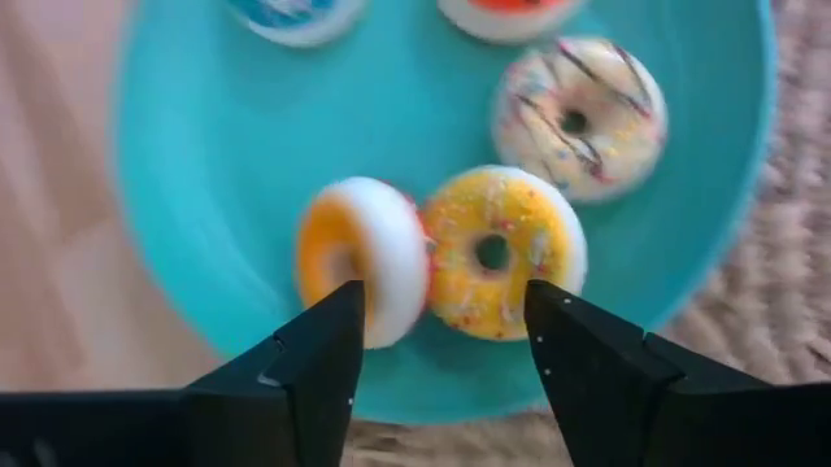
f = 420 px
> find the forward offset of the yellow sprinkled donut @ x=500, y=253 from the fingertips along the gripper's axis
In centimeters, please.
1.7
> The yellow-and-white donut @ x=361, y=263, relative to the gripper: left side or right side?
left
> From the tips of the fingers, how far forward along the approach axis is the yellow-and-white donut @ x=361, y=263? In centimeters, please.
1.1
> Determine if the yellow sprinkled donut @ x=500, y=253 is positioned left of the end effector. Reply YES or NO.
NO
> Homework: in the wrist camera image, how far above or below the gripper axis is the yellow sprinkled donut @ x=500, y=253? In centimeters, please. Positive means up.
0.6
